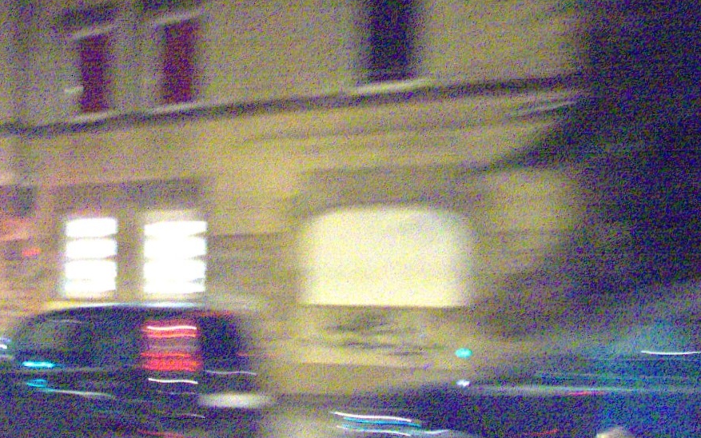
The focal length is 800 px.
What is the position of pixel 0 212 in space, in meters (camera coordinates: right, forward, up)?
(-6.33, 13.72, 0.18)

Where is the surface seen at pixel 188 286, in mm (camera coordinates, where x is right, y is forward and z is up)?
(-2703, 13074, -1079)

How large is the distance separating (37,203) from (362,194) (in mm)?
6055

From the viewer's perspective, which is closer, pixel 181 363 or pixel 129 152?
pixel 181 363

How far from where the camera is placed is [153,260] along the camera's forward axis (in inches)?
520

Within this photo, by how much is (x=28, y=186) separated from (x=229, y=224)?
4.15 m

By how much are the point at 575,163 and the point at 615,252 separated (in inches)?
210

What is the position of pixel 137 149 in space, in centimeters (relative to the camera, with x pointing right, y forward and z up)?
(-356, 1314, 116)

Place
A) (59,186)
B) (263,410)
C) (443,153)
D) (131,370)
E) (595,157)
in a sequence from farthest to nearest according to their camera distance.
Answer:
1. (59,186)
2. (443,153)
3. (595,157)
4. (263,410)
5. (131,370)

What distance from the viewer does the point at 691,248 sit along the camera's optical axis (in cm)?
1291

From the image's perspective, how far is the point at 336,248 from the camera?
12221mm

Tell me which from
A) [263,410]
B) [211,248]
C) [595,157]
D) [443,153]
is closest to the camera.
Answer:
[263,410]

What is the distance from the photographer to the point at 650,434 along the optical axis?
3.96 meters

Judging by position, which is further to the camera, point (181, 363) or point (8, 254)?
point (8, 254)

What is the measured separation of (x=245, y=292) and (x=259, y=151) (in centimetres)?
213

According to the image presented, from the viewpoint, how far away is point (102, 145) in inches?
528

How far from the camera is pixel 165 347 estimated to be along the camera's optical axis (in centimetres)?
589

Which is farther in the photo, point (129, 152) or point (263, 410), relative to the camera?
point (129, 152)

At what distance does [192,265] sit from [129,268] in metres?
1.09

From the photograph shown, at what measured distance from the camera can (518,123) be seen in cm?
1155

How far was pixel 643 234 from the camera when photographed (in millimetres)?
12849

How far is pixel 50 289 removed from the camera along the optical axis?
44.5ft

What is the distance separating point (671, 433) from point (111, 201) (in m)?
10.9
